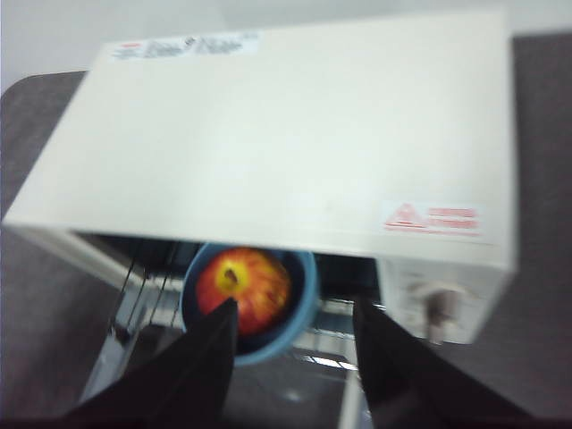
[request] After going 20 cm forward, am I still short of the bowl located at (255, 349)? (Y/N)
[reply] N.
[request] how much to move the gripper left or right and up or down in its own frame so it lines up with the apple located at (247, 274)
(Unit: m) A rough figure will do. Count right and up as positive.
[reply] [-0.03, -0.06]
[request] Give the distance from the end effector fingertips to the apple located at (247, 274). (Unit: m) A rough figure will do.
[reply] 0.14
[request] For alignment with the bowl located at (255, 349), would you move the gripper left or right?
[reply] left
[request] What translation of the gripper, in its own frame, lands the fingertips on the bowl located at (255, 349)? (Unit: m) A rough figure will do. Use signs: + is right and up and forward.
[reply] [-0.03, -0.11, 0.11]
